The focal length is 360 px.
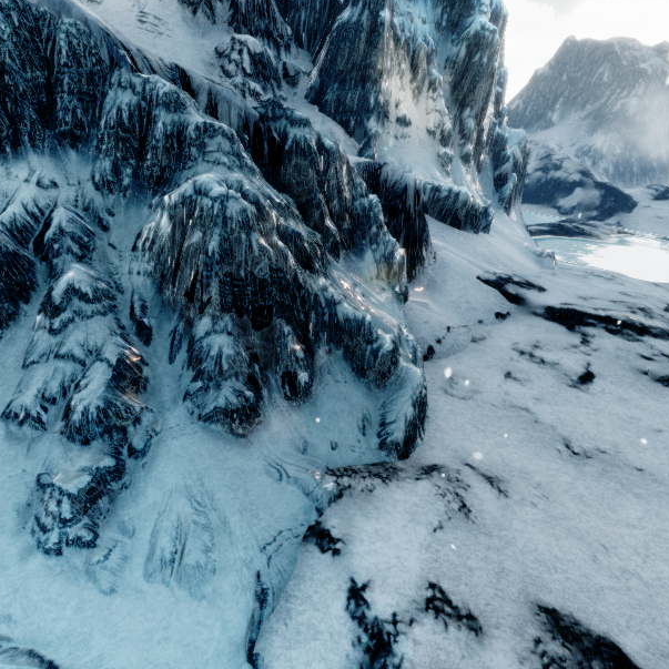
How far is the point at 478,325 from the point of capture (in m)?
9.04

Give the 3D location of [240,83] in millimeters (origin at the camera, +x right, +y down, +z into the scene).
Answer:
(-3247, -8612, 12405)

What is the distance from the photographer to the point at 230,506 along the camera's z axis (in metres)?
3.53

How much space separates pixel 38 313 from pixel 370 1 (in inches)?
644

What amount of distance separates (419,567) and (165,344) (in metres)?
3.65

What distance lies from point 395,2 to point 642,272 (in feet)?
61.0

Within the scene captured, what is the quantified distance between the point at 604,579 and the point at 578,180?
163ft

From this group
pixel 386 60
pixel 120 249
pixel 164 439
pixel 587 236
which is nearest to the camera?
pixel 164 439

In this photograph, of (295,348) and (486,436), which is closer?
(295,348)

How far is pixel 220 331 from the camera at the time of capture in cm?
425

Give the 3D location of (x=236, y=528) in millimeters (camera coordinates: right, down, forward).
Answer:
(-949, 1890, 3422)

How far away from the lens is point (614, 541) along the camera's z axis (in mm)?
4106

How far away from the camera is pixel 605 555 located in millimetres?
3931

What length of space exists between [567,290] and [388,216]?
26.0 feet

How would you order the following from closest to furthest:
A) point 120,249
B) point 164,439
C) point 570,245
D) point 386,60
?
point 164,439, point 120,249, point 386,60, point 570,245

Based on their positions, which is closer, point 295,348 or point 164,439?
point 164,439

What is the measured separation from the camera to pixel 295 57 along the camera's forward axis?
15549 mm

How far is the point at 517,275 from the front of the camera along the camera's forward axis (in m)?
12.8

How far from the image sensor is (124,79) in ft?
16.5

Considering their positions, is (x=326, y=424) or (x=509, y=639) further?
(x=326, y=424)

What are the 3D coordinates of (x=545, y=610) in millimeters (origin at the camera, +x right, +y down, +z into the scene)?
(1963, 2577, 3245)

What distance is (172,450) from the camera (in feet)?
11.9

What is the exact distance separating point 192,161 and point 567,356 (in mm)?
8165
